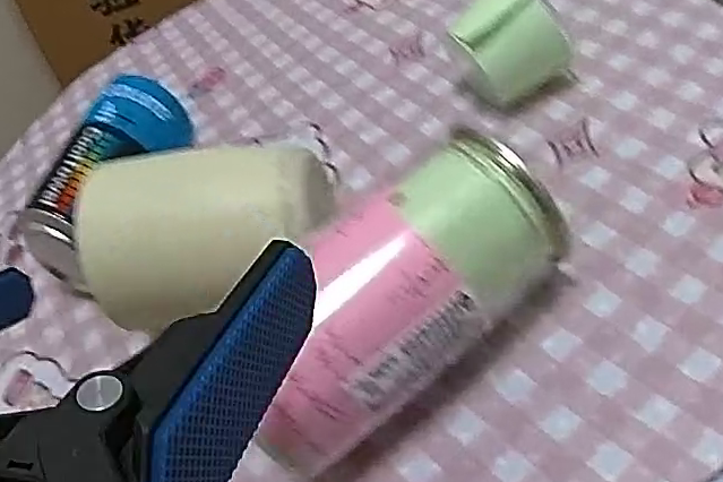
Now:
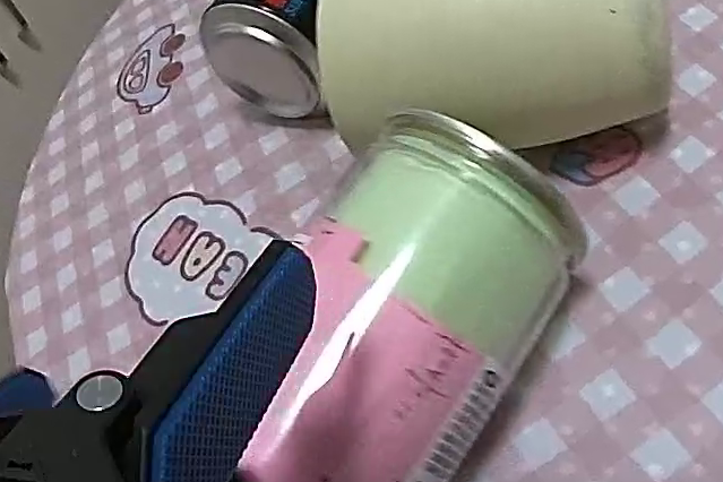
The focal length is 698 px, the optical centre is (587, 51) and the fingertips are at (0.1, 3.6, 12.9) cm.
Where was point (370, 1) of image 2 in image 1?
[108, 218]
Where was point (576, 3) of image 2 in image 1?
[243, 213]
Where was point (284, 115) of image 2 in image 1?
[85, 292]
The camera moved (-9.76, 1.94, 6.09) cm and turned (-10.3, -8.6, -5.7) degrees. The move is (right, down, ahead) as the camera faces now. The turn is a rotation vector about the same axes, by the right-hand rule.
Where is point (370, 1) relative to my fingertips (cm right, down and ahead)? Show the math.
Same point in image 1: (108, 218)
Lens distortion: too large to triangulate
Estimated depth ≈ 20.2 cm
Right of the camera ≈ -6.5 cm
Down from the camera ≈ -1.5 cm
From the fingertips = (right, down, depth) − fingertips = (-6.5, -1.5, 20.2) − (0.1, 3.6, 12.9) = (-6.6, -5.1, 7.3) cm
Is that point where the fingertips would close? no
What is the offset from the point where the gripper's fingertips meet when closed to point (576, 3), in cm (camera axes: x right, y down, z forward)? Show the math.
Same point in image 1: (243, 213)
Lens distortion: too large to triangulate
Estimated depth ≈ 20.4 cm
Right of the camera = (x − centre x) × depth / focal length = (576 − 587) × 20.4 / 698 = -0.3 cm
Down from the camera = (y − centre y) × depth / focal length = (3 − 51) × 20.4 / 698 = -1.4 cm
From the fingertips = (right, down, depth) − fingertips = (-0.3, -1.4, 20.4) − (0.1, 3.6, 12.9) = (-0.4, -5.0, 7.5) cm
Is that point where the fingertips would close? no
